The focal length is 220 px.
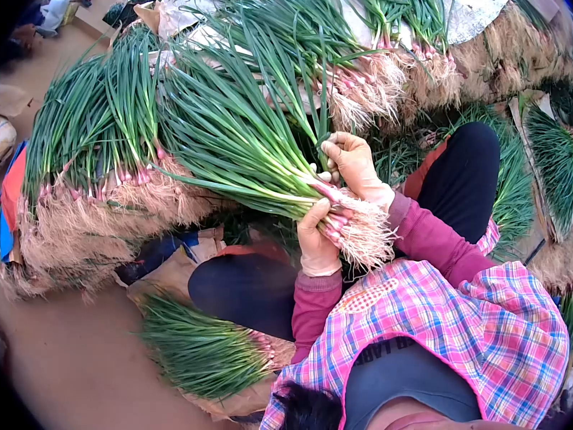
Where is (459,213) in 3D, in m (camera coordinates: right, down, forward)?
(0.372, 0.000, 0.368)

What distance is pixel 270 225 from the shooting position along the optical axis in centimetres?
74.8

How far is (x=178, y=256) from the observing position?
671 mm

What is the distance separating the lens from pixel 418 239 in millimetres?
319

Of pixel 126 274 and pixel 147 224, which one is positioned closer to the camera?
pixel 147 224

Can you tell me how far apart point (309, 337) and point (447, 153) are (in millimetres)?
486

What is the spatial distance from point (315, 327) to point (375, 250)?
183 millimetres

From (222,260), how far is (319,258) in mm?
223

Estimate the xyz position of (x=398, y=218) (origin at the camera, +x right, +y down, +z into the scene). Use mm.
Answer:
(179, 7, 322)

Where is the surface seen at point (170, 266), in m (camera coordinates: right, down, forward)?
(-0.408, 0.183, 0.681)

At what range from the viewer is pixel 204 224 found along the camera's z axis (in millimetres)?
707

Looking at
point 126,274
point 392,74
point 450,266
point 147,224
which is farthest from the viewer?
point 126,274

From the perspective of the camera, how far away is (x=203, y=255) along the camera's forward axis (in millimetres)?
673

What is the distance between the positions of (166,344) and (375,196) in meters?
0.824

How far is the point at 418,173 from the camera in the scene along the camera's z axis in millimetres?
487

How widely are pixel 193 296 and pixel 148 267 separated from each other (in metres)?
0.483

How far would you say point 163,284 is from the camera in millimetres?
692

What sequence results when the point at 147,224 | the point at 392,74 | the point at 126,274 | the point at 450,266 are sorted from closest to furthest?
the point at 450,266, the point at 392,74, the point at 147,224, the point at 126,274

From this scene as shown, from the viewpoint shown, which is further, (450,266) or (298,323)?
(298,323)

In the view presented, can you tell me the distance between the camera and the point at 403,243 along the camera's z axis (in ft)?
1.122

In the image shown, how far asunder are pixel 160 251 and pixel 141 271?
0.524 ft

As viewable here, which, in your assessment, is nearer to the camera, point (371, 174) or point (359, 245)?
point (359, 245)

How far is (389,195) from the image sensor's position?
32.7cm
